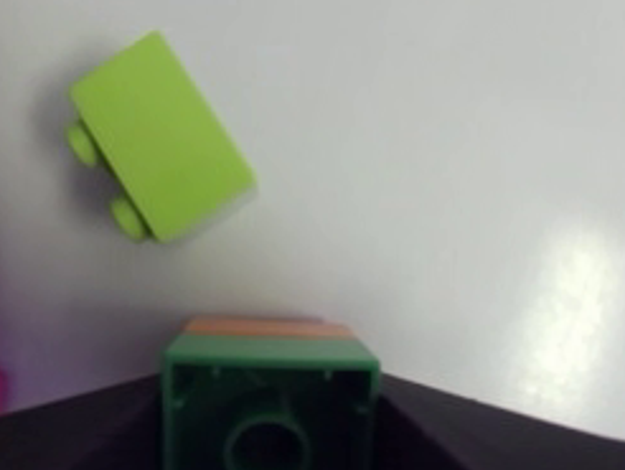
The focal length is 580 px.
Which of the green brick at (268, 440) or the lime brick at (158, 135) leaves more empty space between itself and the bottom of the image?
The lime brick.
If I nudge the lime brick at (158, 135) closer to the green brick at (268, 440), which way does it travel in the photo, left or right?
Right.
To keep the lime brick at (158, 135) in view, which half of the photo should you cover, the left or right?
Right.
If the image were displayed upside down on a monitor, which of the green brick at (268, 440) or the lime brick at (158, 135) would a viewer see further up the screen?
The green brick.
